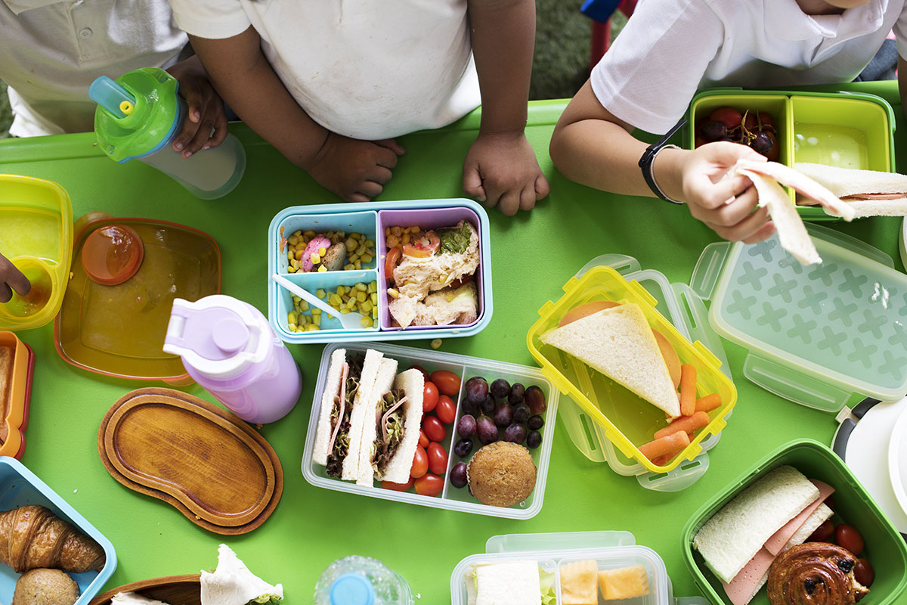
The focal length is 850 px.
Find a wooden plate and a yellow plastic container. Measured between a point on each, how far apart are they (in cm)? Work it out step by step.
Wooden plate: pixel (192, 458), depth ≈ 76.2 cm
Yellow plastic container: pixel (609, 394), depth ≈ 76.6 cm
Difference across the image ≈ 37.9 cm
Depth difference = 76.6 - 76.2 = 0.4 cm
Distance = sqrt(difference across the image^2 + depth difference^2) = sqrt(37.9^2 + 0.4^2) = 37.9 cm
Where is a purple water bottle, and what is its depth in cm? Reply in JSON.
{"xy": [235, 355], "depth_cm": 65.0}
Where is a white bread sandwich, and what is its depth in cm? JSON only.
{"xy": [620, 352], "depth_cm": 73.4}
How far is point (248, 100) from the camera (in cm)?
72.3
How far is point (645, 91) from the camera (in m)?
0.722
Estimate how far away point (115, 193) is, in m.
0.810
